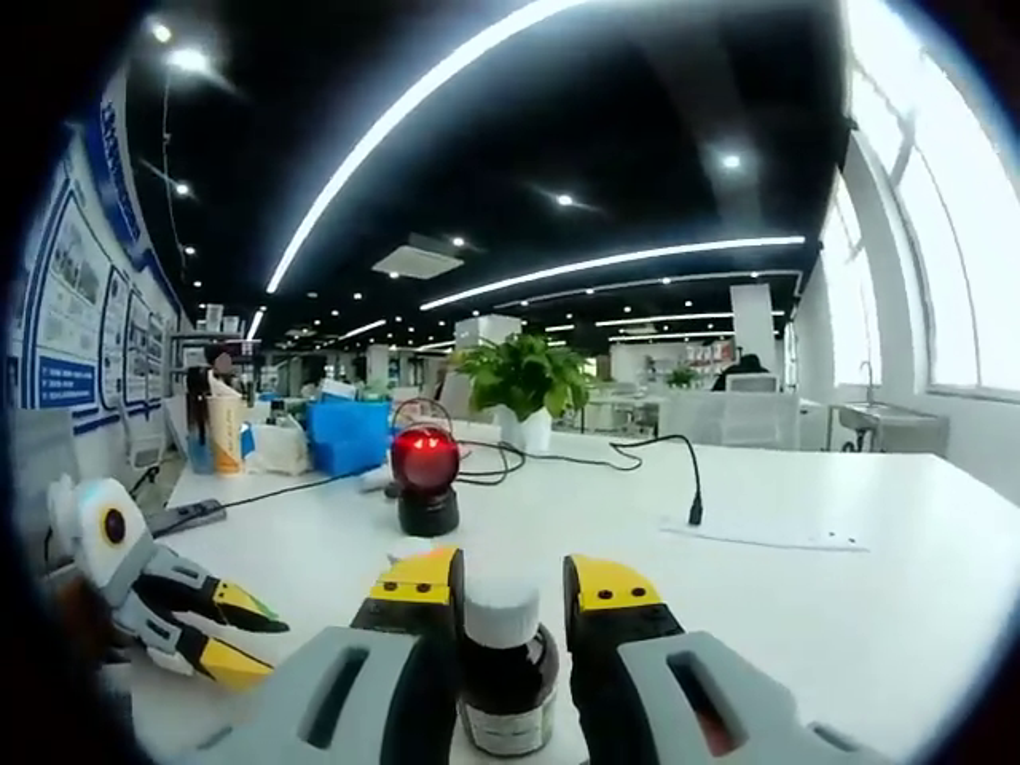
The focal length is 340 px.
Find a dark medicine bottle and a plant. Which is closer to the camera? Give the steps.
Dark medicine bottle: at (507, 652), depth ~ 9.5 cm
Plant: at (526, 375), depth ~ 81.5 cm
Depths: 9.5 < 81.5
Closer: dark medicine bottle
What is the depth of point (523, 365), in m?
0.791
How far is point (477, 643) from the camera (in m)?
0.096
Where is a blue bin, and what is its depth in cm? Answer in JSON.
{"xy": [348, 431], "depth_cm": 58.8}
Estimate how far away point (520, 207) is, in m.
3.139
